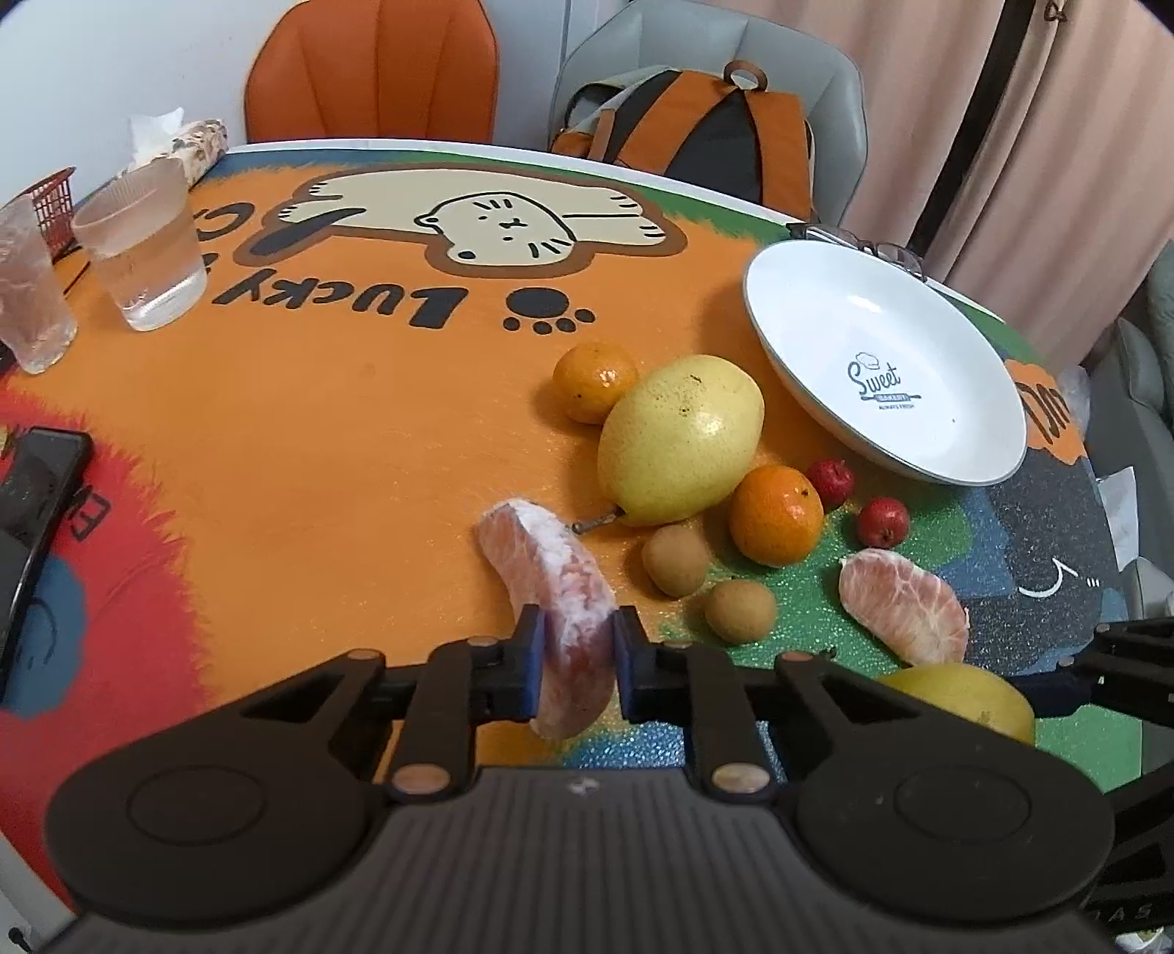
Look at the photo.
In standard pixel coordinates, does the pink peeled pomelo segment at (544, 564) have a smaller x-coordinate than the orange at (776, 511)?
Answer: yes
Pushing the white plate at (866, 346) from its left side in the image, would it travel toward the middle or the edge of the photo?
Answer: the edge
